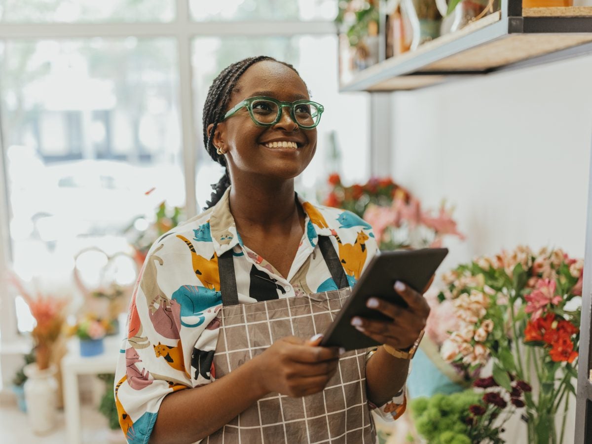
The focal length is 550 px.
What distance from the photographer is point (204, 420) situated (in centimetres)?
92

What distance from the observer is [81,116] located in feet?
10.9

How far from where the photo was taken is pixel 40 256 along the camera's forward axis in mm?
3406

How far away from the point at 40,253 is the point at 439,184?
2442mm

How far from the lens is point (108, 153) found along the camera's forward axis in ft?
11.0

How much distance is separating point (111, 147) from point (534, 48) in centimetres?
267

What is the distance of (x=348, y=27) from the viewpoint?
2676mm

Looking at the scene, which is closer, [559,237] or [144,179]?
[559,237]

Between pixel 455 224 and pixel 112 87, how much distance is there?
7.38ft

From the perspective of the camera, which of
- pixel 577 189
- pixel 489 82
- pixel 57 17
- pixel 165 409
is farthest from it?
pixel 57 17

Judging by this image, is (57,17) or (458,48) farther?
(57,17)

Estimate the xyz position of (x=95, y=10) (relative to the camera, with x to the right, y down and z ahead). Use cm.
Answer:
(-117, -124, 320)

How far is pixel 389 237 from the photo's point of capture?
8.19 ft

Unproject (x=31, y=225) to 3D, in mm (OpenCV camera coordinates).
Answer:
(-1641, 23, 3398)

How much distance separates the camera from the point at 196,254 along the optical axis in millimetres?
1016

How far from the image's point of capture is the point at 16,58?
3.25 metres

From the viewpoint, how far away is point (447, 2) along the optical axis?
4.94 ft

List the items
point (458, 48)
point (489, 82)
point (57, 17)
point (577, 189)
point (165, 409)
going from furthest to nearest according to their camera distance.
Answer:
point (57, 17)
point (489, 82)
point (577, 189)
point (458, 48)
point (165, 409)

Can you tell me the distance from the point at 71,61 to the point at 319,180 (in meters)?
1.66

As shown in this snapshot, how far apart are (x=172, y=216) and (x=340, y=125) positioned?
4.10 feet

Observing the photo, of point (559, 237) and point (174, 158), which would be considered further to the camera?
point (174, 158)

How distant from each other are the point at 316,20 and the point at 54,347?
2.41m

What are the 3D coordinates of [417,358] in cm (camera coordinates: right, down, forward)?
(38, 42, 170)
